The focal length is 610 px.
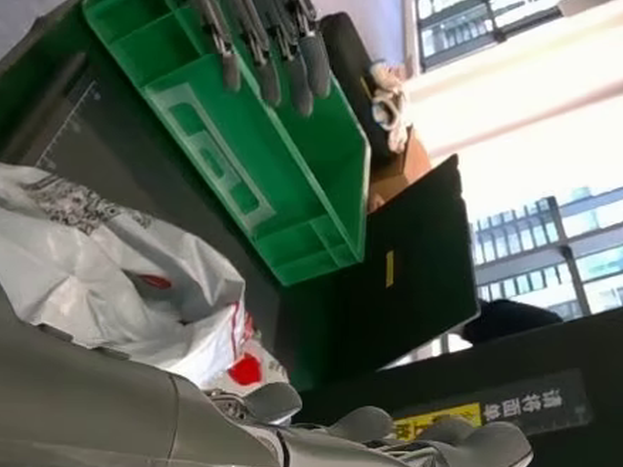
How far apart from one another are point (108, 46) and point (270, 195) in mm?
223

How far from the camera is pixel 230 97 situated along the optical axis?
0.643 m

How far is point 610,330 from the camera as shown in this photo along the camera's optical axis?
1.536ft

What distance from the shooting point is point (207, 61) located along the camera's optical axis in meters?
0.613

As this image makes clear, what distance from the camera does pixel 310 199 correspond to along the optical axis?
0.707 metres

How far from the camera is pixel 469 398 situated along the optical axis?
49.1 cm

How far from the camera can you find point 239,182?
0.708 metres

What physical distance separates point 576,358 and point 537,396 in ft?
0.148

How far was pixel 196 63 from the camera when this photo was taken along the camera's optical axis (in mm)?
617

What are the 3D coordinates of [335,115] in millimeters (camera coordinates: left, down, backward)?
(-38, -173, -913)

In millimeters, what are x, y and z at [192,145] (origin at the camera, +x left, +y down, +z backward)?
(127, -95, -685)

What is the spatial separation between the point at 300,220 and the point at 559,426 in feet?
1.260

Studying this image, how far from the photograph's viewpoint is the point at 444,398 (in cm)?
50.3

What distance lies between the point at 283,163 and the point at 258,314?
0.548 ft

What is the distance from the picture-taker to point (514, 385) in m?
0.478

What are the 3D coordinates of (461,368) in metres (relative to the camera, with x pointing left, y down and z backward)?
(-0.131, 0.117, -0.516)
